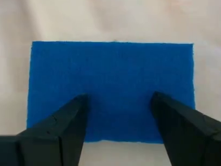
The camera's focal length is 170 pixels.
[INFO] the loose sponge at 113,74 relative offset (hand frame): Left by 4 mm / up by 17 mm / back by 1 mm
